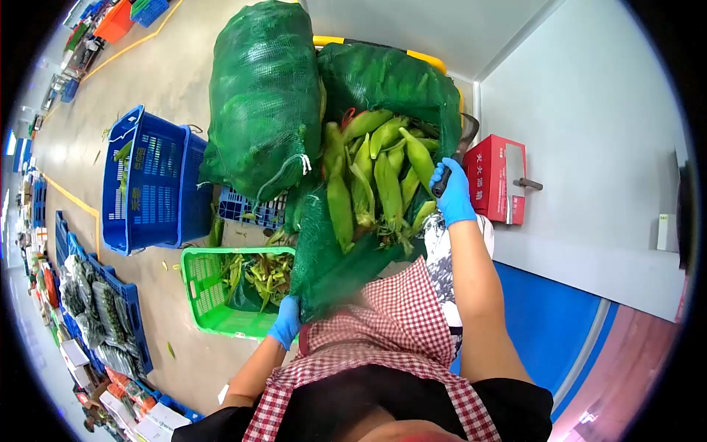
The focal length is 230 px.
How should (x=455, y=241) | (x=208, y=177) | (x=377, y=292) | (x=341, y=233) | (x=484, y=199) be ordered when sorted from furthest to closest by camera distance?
(x=208, y=177) > (x=484, y=199) > (x=341, y=233) > (x=377, y=292) > (x=455, y=241)

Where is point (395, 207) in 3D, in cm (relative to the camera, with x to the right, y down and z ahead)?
(14.4, -3.4, 69.5)

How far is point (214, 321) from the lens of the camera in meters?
1.020

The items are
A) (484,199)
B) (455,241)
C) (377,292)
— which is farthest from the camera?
(484,199)

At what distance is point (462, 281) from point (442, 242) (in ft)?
0.417

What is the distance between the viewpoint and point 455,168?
0.399 meters

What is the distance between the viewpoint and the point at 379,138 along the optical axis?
749mm

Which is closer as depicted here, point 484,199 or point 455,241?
point 455,241

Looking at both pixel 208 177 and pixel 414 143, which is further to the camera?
pixel 208 177

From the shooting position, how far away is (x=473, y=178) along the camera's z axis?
923 millimetres

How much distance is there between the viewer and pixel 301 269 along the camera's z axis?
52.5 cm

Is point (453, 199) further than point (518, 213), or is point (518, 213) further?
point (518, 213)

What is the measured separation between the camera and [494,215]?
29.37 inches

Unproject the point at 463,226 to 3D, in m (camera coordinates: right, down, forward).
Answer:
(0.196, 0.013, 0.355)

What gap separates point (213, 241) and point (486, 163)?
1.530 meters

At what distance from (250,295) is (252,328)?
189 millimetres

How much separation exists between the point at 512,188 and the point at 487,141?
225 mm

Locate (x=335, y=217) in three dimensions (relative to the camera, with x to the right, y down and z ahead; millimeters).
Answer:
(-41, -4, 698)

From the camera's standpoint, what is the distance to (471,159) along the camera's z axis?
37.31 inches

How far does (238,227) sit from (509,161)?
1.498m

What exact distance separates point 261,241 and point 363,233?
770 mm

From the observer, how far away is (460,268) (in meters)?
0.346

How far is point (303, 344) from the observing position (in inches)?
19.31
